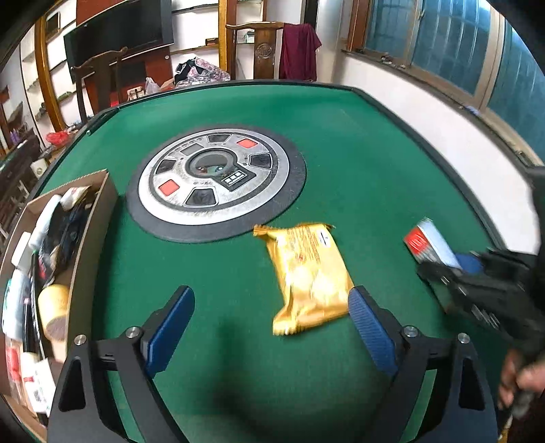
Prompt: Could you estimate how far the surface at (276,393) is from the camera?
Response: 10.6 centimetres.

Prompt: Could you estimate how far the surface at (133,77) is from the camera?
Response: 130.8 centimetres.

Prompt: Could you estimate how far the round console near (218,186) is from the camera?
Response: 21.4 centimetres.

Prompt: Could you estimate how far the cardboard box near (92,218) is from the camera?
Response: 13.9 centimetres.

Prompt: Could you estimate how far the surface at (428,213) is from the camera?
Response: 21.2 centimetres.

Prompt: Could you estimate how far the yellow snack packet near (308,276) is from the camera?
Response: 13.6 centimetres.

